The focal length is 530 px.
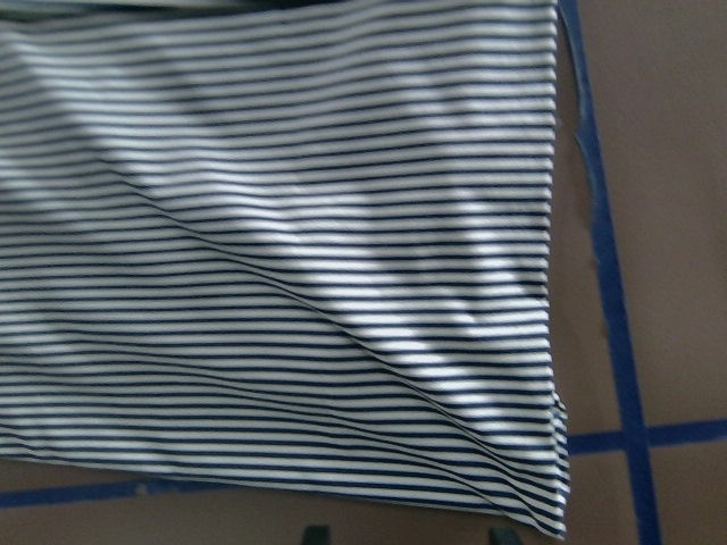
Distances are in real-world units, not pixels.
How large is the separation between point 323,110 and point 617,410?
20.1 cm

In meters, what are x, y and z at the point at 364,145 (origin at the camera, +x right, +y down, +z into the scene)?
(0.000, -0.060, 0.254)

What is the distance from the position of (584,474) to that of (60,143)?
320 mm

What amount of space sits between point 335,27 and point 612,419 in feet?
0.751

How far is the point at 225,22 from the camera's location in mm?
262

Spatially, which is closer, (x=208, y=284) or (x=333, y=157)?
(x=333, y=157)

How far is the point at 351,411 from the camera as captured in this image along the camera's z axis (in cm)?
26.6

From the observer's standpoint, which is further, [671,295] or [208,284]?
[208,284]

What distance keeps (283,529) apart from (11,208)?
233 mm

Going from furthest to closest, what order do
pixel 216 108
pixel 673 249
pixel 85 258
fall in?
1. pixel 85 258
2. pixel 216 108
3. pixel 673 249

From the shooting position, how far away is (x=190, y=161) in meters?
0.269

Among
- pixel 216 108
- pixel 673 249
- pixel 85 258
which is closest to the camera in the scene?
pixel 673 249

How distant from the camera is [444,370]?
25.1cm

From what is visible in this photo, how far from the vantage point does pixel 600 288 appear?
24.5 cm

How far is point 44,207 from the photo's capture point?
0.289m

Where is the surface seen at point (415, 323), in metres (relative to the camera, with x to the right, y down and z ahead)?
(0.024, 0.025, 0.256)

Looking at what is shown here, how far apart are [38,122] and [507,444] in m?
0.296

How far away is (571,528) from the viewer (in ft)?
0.839

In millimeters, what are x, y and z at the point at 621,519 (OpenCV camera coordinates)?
(124, 120, 252)

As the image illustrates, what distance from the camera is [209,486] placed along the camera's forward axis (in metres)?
0.291

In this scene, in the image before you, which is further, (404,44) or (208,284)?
(208,284)

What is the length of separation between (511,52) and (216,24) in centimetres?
14.5

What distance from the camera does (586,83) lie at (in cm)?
23.7
